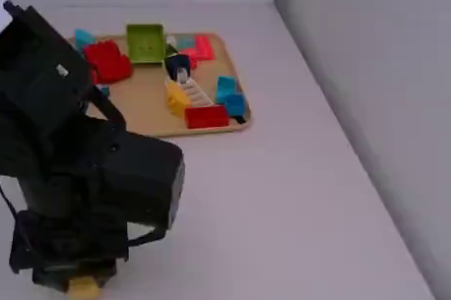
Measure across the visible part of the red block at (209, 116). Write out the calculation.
Real size: about 6.6 cm
Edges: (185, 118), (227, 115)
Apparent size = sqrt((227 - 185)^2 + (118 - 115)^2) = 42 px
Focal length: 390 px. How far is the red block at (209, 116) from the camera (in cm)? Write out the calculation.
Distance = focal length * real size / apparent size = 390 * 6.6 / 42 = 61.3 cm
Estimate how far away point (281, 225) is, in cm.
52.7
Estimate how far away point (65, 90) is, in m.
0.237
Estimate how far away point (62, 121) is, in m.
0.233
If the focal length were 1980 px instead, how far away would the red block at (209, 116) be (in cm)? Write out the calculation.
Distance = focal length * real size / apparent size = 1980 * 6.6 / 42 = 311.1 cm
